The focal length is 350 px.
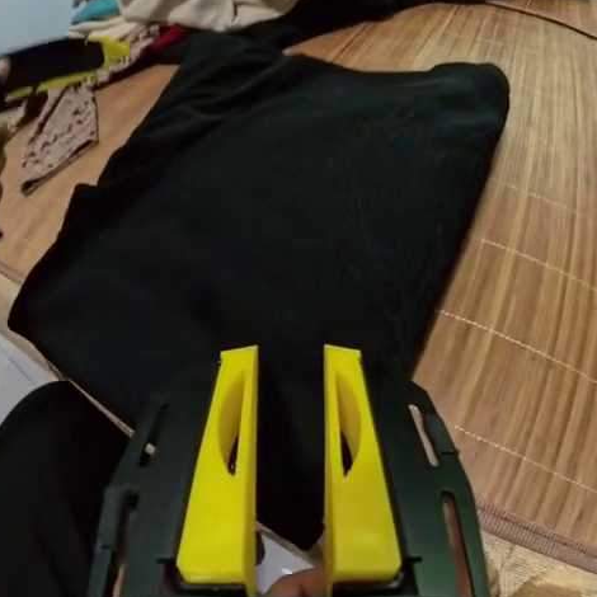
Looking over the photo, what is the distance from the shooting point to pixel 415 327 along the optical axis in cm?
21.2

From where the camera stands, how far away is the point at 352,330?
0.700ft

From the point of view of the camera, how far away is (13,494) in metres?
0.224

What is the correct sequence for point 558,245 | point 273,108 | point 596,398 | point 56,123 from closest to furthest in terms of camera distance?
point 596,398 < point 558,245 < point 273,108 < point 56,123

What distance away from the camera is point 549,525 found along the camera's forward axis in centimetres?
15.3

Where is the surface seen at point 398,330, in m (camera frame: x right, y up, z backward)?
(0.061, -0.018, -0.211)

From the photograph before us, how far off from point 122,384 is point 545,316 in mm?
294

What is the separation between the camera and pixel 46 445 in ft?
0.853

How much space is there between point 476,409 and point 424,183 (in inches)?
6.55

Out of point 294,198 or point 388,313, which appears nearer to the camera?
point 388,313

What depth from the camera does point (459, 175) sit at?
25.5 cm

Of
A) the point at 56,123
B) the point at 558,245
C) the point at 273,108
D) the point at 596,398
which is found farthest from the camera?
the point at 56,123

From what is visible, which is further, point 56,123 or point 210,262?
point 56,123

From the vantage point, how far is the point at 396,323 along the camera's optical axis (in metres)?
0.213

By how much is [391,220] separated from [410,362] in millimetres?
100

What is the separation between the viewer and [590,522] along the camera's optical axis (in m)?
0.146

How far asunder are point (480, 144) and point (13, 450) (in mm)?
510

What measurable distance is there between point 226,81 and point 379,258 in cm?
27.2

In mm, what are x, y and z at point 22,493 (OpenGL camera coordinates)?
(-254, -162, -227)

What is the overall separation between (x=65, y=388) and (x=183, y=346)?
0.200m

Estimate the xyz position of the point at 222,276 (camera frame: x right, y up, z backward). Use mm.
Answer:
(-52, 16, -242)

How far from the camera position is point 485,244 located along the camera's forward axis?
252mm

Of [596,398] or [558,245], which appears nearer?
[596,398]
